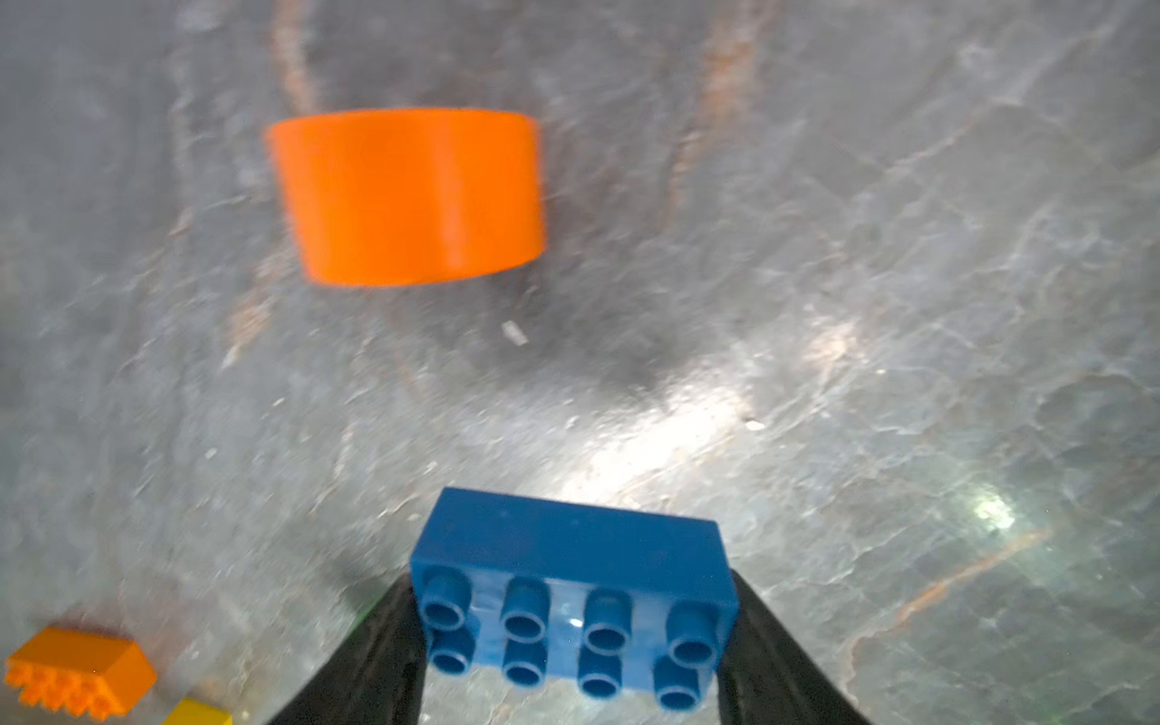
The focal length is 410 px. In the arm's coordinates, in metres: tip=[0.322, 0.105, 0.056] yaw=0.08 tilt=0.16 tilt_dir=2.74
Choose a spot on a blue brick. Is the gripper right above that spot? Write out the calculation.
Blue brick: at (567, 540)
Going straight down, the gripper lands at: (571, 593)
Error right in the image ≈ 0.000 m
Error up in the image ≈ 0.020 m
Image right, in the arm's axes = (cos(yaw), sin(yaw)) = (cos(0.08), sin(0.08)) = (0.997, 0.080)
Image up, in the arm's axes = (-sin(yaw), cos(yaw)) = (-0.080, 0.997)
Move = error right × image right + error up × image up = 0.000 × (0.997, 0.080) + 0.020 × (-0.080, 0.997) = (-0.002, 0.020) m
New position = tip + move = (0.322, 0.105) + (-0.002, 0.020) = (0.320, 0.125) m
Distance to move = √((-0.002)² + 0.020²) = 0.02010 m
Lined up (within 0.02 m)? 0.02010 ≥ 0.02, so no
